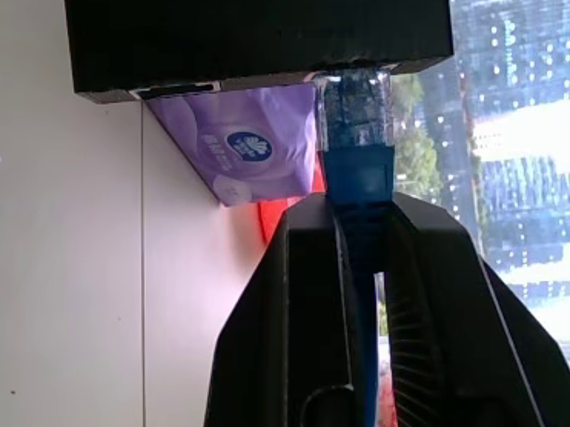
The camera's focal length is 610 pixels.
I need to know: is the point at (323,249) nearer the camera than the point at (162,126) is?
Answer: yep
How far apart are the point at (323,249) and the point at (308,300) in real space, point to point?
Answer: 0.010 m
Depth estimate for the point at (380,135), please.
Answer: 0.087 m
Need depth of the point at (308,300) from the camera.
Answer: 0.070 m
Give me the direct distance from the point at (335,140) to the point at (421,0).
Answer: 0.022 m
Along the viewing direction, how far away is the point at (421,0)?
Answer: 0.082 m
